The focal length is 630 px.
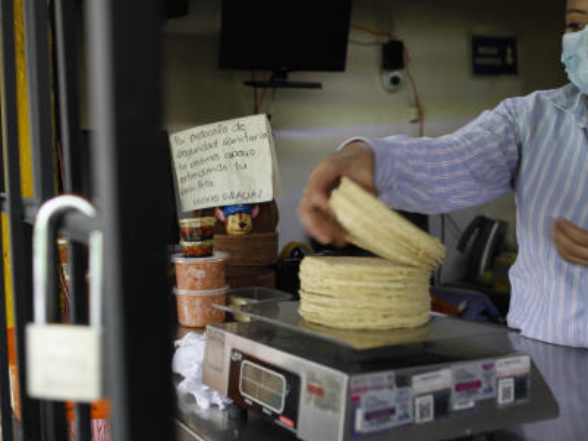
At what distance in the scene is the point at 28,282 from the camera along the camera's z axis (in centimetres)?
99

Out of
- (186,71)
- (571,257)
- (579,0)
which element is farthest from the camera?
(186,71)

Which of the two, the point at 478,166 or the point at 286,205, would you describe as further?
the point at 286,205

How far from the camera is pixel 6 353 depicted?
116cm

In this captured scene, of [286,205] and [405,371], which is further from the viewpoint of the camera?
[286,205]

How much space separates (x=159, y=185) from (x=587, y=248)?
110 cm

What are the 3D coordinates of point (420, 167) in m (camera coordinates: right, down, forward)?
(0.32, -0.14, 1.67)

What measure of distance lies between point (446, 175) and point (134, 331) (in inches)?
54.8

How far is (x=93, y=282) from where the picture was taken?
51 cm

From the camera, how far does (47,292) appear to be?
59 centimetres

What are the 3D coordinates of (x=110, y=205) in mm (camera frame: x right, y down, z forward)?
(-135, -11, 454)

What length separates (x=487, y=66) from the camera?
19.3 feet

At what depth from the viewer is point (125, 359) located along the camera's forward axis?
1.54ft

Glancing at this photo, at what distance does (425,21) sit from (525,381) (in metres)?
5.00

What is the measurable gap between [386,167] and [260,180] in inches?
13.8

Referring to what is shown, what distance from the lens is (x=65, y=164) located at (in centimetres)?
85

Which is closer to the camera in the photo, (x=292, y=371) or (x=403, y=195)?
(x=292, y=371)

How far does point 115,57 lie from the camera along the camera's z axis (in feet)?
1.42

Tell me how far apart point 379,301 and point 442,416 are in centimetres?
19

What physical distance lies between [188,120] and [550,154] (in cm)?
326

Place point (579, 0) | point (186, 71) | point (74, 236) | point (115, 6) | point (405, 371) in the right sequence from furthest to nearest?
point (186, 71), point (579, 0), point (405, 371), point (74, 236), point (115, 6)

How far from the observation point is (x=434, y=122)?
571 centimetres

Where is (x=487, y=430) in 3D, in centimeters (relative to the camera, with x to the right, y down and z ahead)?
(30, 33, 104)
